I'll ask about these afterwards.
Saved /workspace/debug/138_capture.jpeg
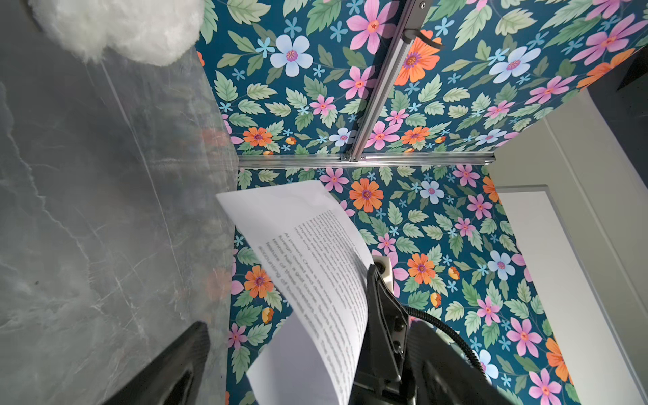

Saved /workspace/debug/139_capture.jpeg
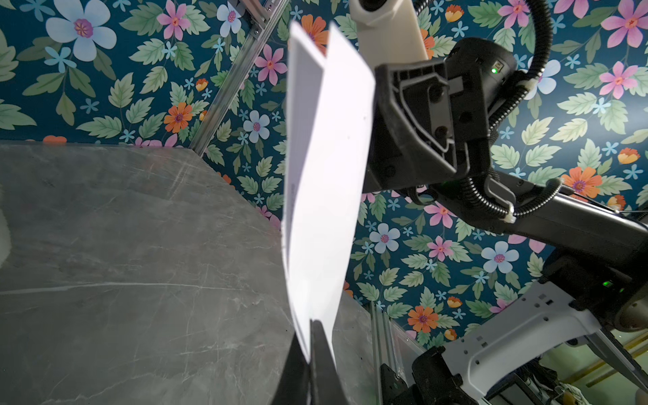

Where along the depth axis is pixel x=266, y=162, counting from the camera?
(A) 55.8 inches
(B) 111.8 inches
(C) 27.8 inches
C
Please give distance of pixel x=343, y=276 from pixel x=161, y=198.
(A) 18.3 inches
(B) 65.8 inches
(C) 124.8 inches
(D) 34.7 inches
A
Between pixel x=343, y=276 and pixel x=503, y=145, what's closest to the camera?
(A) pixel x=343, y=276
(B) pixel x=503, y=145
A
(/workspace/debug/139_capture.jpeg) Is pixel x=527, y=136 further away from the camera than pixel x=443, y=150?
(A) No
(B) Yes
B
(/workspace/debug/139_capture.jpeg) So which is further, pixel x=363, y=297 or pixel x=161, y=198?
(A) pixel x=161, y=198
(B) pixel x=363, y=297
B
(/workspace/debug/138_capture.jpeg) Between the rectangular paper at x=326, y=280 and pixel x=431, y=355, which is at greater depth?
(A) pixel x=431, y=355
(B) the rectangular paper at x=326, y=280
B
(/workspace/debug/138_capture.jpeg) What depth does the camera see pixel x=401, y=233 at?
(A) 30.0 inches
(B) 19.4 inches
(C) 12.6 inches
A
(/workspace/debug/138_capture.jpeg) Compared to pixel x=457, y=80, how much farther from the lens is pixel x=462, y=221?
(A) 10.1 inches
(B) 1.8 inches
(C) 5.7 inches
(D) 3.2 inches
A
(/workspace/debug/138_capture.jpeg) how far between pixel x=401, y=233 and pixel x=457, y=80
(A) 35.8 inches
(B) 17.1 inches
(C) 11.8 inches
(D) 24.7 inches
B
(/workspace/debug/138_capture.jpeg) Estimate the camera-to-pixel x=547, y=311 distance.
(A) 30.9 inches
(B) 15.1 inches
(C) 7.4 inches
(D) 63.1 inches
A
